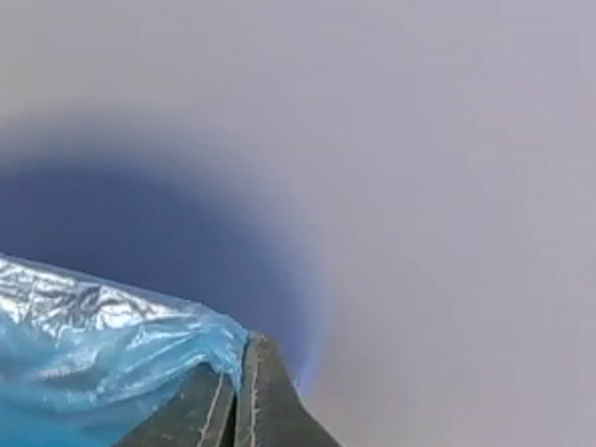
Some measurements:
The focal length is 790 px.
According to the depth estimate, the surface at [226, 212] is 55.2 centimetres from the camera.
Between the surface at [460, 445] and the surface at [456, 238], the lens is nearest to the surface at [456, 238].
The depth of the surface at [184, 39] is 56.6 centimetres.
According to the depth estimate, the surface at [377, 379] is 66.0 centimetres from the camera.
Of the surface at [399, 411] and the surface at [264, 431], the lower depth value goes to the surface at [264, 431].
